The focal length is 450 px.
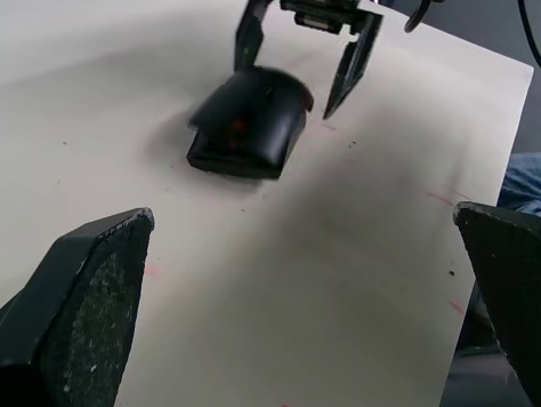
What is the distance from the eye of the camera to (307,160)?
11.90 inches

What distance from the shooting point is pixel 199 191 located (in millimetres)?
246

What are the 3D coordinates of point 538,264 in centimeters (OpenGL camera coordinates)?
(4.5, -1.0, -7.5)

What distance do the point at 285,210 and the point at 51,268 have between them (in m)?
0.190

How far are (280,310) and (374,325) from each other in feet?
0.145

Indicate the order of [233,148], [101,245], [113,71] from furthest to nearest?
[113,71], [233,148], [101,245]

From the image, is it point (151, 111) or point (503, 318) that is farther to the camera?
point (151, 111)

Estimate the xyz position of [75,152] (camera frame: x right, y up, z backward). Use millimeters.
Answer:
(-108, 28, -246)

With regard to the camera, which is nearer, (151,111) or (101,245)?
(101,245)

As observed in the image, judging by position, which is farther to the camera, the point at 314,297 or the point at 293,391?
the point at 314,297

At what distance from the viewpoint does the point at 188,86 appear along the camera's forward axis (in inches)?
13.34

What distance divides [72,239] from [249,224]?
163 millimetres

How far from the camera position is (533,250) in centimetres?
7.6

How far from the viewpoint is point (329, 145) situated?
1.069 ft

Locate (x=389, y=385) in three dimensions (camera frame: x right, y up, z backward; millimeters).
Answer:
(48, -73, -183)

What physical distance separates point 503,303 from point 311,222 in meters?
0.167

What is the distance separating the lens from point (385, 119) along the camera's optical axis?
1.275 feet

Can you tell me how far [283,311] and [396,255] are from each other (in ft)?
0.272

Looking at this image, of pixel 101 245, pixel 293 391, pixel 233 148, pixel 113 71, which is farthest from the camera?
pixel 113 71

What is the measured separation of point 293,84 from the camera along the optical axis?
0.297 meters

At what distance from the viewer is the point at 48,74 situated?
305 millimetres

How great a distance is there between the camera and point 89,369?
69 mm

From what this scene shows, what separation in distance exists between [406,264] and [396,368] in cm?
6.8
